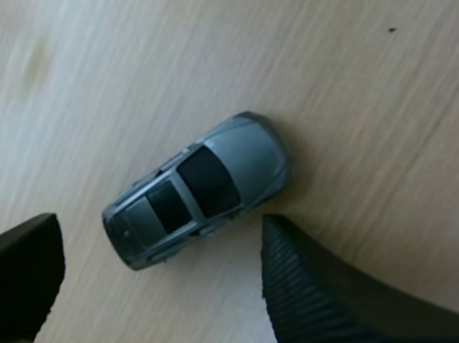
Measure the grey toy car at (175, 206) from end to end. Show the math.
True size ≈ 5.9 cm
Edge pixels: (114, 248), (280, 137)
Size in pixels = √((280 - 114)² + (248 - 137)²) = 200 px
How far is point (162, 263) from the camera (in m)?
0.124
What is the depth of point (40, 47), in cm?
13.2
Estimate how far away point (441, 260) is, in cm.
9.7
